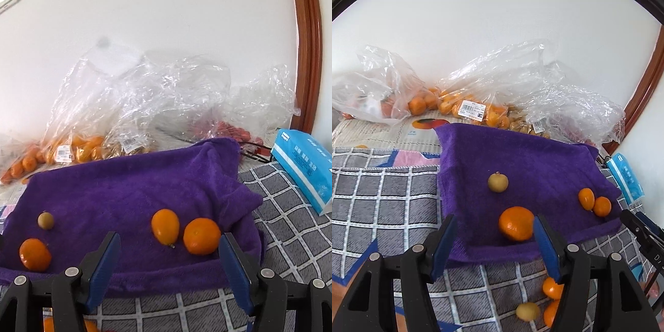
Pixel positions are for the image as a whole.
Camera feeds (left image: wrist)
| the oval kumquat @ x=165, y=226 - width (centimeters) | 3 |
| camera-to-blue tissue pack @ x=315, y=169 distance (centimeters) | 21 |
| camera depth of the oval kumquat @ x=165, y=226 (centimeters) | 20 |
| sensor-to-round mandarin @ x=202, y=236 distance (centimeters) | 18 |
